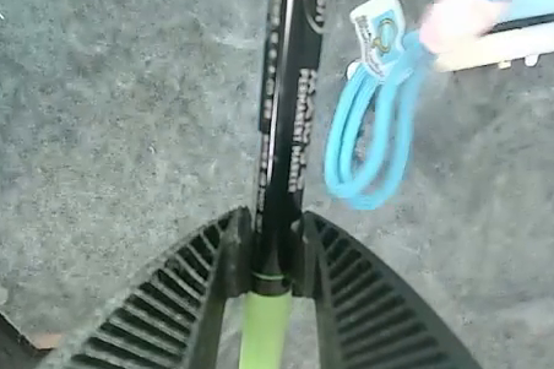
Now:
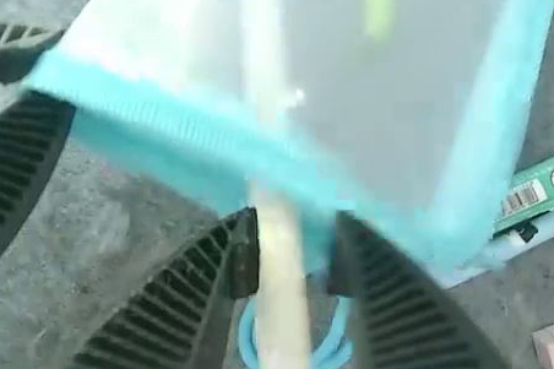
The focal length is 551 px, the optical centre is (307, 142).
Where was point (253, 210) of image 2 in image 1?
moved
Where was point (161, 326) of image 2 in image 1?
on the gripper
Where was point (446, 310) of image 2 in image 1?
on the gripper
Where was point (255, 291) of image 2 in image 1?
on the gripper
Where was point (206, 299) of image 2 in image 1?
on the gripper
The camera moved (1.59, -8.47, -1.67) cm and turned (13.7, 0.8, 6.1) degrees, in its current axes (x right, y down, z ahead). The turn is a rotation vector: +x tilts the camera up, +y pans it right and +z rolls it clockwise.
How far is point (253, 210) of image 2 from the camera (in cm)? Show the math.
In image 1: it moved, so can't triangulate
Depth by eye ≈ 13.4 cm
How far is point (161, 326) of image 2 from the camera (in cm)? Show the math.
In image 1: it moves with the camera, so can't triangulate
Depth by eye ≈ 9.4 cm
